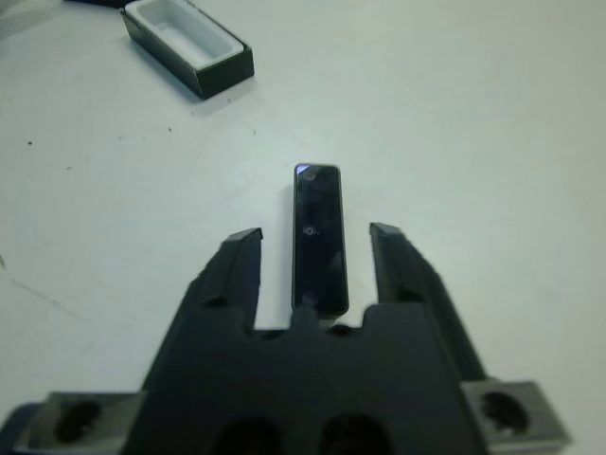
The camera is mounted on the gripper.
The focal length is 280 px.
What's the camera's distance to the surface at x=312, y=158? Round it. Use a full sentence. Answer: The estimated depth of the surface at x=312, y=158 from the camera is 19 centimeters.
What's the camera's distance to the surface at x=387, y=127? Round it. Use a full sentence. Answer: The estimated depth of the surface at x=387, y=127 from the camera is 21 centimeters.
What's the camera's distance to the surface at x=475, y=67? Round it. Use a full sentence. Answer: The estimated depth of the surface at x=475, y=67 from the camera is 25 centimeters.
What's the camera's distance to the surface at x=78, y=111? Round it. Use a full sentence. Answer: The estimated depth of the surface at x=78, y=111 from the camera is 19 centimeters.
What's the camera's distance to the surface at x=526, y=21? Round it. Use a full sentence. Answer: The estimated depth of the surface at x=526, y=21 from the camera is 29 centimeters.
What's the camera's distance to the surface at x=419, y=220? Round it. Use a full sentence. Answer: The estimated depth of the surface at x=419, y=220 from the camera is 17 centimeters.
